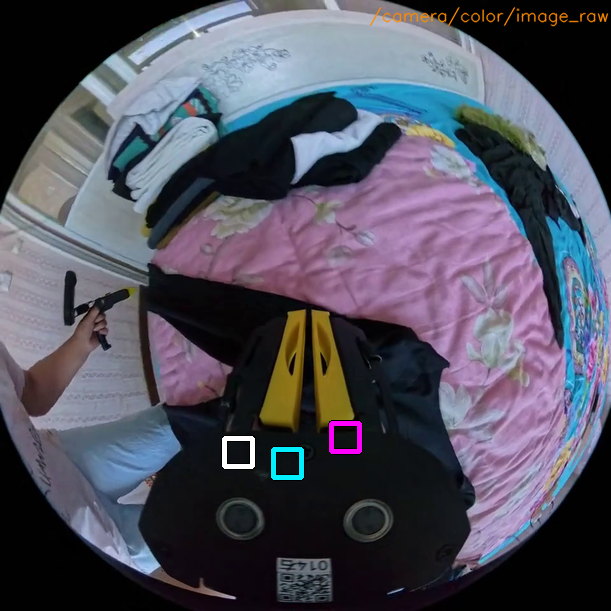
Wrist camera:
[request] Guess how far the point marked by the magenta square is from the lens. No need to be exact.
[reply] 5 centimeters.
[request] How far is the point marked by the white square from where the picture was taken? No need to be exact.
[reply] 4 centimeters.
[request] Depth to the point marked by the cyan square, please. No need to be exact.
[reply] 4 centimeters.
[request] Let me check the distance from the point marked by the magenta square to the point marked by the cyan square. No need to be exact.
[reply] 2 centimeters.
